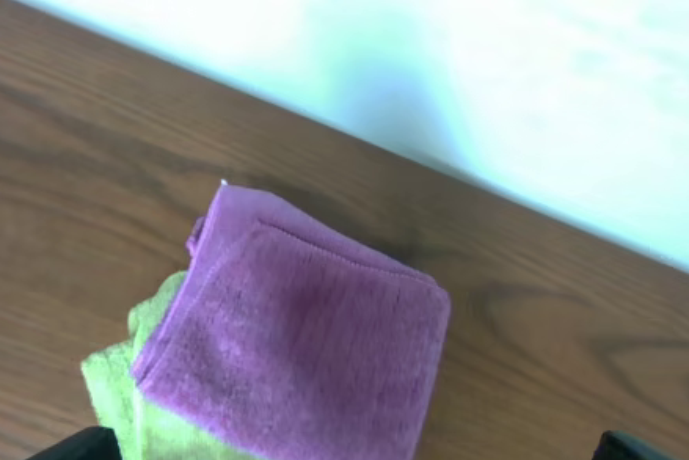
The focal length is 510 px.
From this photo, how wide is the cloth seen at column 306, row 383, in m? About 0.140 meters across.
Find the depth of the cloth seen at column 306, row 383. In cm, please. Maybe 25.9 centimeters.
